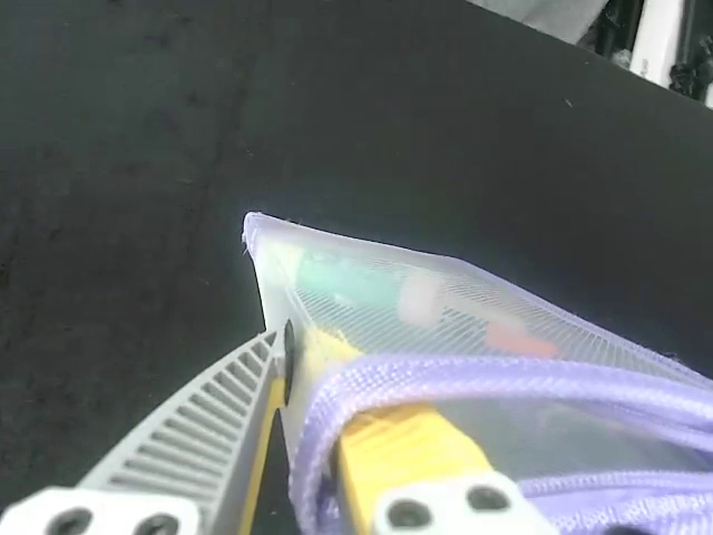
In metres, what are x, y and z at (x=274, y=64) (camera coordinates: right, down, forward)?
(-0.042, -0.120, 0.309)

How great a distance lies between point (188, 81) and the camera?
0.300m

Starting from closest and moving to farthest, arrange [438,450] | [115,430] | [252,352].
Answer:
[438,450], [252,352], [115,430]

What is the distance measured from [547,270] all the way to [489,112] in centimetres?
10.8

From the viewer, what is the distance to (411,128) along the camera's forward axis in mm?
318

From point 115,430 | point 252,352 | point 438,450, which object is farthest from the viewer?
point 115,430

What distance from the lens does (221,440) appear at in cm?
9.2

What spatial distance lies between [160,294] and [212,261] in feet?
0.109

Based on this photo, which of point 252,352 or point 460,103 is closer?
point 252,352

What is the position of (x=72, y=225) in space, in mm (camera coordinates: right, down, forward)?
(-149, -19, 279)

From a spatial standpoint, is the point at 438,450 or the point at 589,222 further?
the point at 589,222

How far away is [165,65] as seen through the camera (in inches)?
11.76

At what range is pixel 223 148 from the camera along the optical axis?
0.978 ft

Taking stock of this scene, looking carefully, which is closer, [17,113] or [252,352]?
[252,352]

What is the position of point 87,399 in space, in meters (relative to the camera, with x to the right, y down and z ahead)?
(-0.136, 0.074, 0.270)

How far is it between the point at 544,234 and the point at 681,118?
13.5 centimetres

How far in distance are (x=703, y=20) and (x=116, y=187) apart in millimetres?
1512

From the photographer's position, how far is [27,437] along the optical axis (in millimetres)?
263

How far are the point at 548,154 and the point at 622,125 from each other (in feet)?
0.192

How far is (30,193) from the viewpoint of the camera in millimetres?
278

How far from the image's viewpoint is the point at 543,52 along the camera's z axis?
0.339 meters

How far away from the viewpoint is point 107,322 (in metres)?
0.276
